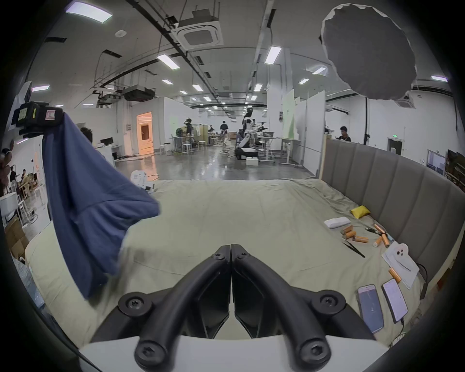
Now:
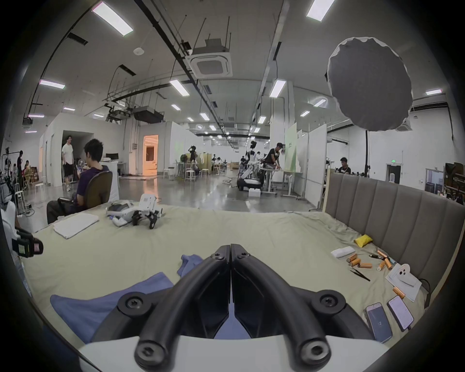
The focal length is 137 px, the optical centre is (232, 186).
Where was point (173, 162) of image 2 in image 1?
[168, 137]
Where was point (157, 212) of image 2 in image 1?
[148, 188]
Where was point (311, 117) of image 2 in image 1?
[310, 85]
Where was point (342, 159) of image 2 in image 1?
[342, 128]
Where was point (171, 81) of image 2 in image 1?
[159, 57]
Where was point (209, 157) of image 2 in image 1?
[205, 129]
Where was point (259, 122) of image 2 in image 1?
[256, 90]
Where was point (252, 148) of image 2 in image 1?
[248, 117]
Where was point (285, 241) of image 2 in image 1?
[276, 209]
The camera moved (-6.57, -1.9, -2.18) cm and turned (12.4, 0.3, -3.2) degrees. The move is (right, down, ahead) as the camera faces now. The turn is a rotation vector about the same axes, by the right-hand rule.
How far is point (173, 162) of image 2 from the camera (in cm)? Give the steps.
Match in image 1: (168, 137)
Lens distortion: too large to triangulate
Depth by eye ≈ 639.2 cm
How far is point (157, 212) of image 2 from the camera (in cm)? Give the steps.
Match in image 1: (148, 188)
Lens distortion: too large to triangulate
Depth by eye ≈ 81.8 cm
